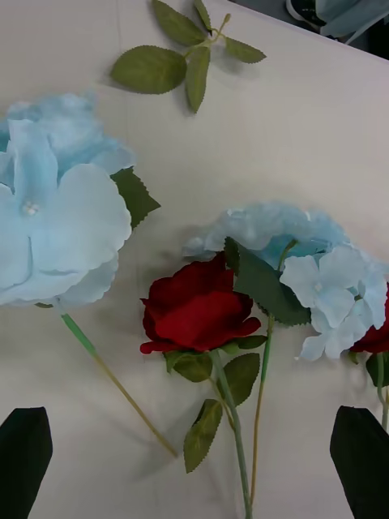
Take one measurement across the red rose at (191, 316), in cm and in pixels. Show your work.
True size ≈ 5.7 cm
Edges: (175, 273), (205, 349)
Size in pixels = sqrt((205 - 175)^2 + (349 - 273)^2) = 82 px
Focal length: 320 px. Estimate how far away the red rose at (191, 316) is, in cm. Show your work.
Distance = focal length * true size / size in pixels = 320 * 5.7 / 82 = 22.2 cm
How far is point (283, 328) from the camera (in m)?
0.33
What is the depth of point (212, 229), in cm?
25.9
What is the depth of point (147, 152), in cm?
27.6
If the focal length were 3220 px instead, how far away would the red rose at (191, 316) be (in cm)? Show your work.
Distance = focal length * true size / size in pixels = 3220 * 5.7 / 82 = 223.8 cm
